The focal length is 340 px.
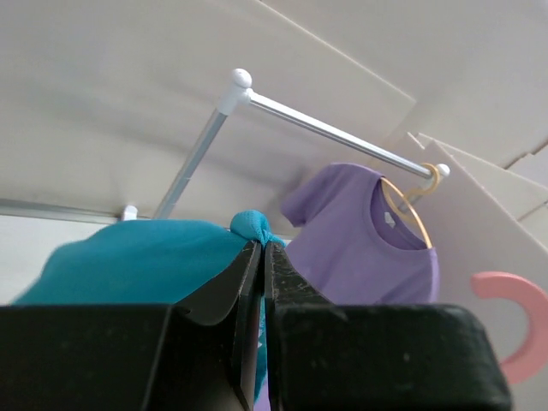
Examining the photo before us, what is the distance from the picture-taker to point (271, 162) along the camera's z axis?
0.871 m

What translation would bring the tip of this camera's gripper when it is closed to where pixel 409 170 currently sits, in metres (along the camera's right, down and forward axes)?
(0.264, -0.093, 0.497)

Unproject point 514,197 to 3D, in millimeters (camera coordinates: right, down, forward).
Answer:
(1085, -59, 1513)

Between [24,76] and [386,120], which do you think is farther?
[386,120]

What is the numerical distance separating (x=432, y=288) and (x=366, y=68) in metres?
0.503

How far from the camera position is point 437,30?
0.766m

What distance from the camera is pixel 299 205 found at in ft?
3.039

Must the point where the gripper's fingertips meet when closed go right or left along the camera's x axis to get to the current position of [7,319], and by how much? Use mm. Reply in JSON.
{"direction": "left", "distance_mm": 21}

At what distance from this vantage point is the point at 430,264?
657 mm

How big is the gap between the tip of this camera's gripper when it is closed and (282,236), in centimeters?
97.2

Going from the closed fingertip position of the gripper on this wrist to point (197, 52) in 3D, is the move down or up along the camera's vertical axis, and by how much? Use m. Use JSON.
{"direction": "up", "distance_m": 0.297}

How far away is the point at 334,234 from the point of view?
81.4cm

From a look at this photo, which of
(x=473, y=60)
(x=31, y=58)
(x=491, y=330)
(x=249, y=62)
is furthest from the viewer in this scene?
(x=473, y=60)

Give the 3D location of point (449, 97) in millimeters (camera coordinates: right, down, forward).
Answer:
(494, -322, 946)

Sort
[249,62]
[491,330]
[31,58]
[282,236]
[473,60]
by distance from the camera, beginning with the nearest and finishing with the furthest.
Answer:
1. [31,58]
2. [249,62]
3. [491,330]
4. [473,60]
5. [282,236]

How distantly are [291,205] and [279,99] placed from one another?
308 mm

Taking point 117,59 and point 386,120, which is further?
point 386,120

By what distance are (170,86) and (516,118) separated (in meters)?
1.140

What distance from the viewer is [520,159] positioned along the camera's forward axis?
134.0 centimetres

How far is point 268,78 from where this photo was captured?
0.684 metres

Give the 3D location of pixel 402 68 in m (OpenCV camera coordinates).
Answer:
(0.308, -0.347, 0.815)

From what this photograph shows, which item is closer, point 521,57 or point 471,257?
point 471,257

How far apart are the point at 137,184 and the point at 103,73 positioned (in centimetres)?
27.5

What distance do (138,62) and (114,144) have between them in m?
0.184

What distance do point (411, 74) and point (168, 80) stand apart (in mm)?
593

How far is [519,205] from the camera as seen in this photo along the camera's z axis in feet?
5.271

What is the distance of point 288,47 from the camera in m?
0.648
